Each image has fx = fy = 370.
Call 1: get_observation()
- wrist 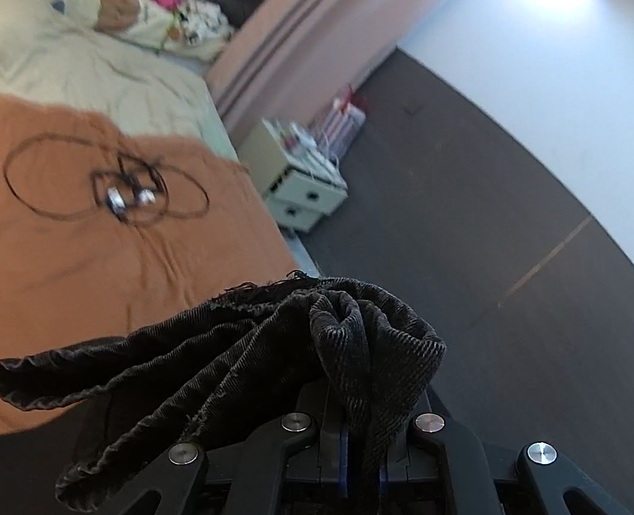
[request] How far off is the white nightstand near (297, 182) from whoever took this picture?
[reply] 163 cm
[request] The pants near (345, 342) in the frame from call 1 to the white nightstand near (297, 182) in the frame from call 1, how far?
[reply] 159 cm
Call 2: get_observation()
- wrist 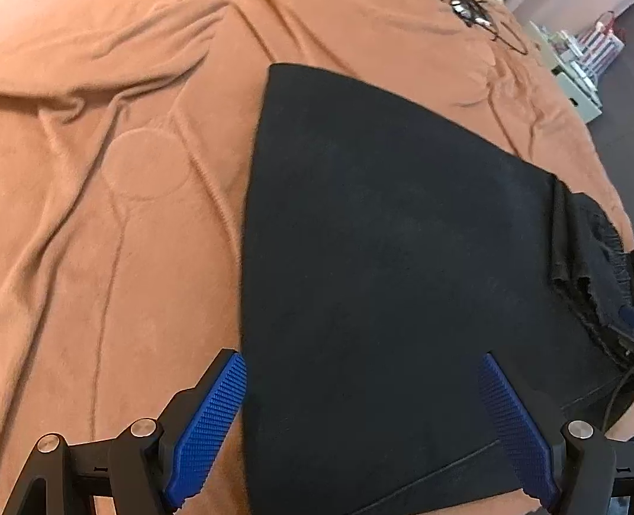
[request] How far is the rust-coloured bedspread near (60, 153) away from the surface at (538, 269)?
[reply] 37 cm
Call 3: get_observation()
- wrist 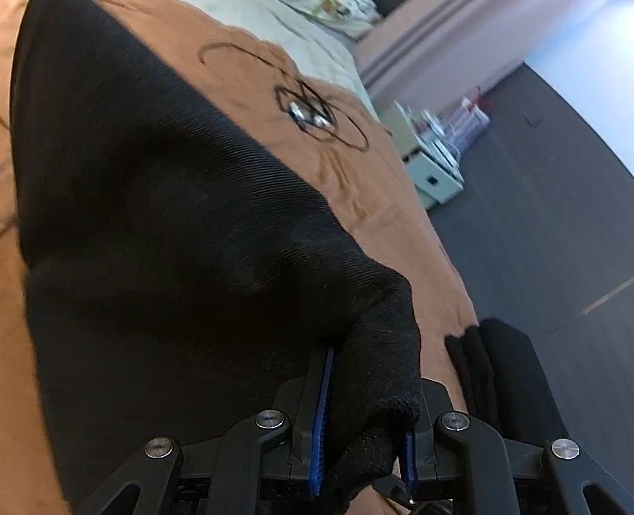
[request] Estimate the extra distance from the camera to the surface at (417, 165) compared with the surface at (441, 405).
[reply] 158 cm
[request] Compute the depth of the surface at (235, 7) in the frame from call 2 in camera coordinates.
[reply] 28 cm
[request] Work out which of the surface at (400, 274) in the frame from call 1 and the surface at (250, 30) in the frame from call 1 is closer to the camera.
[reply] the surface at (250, 30) in the frame from call 1
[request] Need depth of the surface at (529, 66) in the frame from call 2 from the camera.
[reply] 59 cm
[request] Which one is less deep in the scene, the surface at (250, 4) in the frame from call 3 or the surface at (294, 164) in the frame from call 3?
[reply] the surface at (294, 164) in the frame from call 3
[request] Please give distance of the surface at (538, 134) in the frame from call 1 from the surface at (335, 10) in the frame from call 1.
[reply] 106 cm
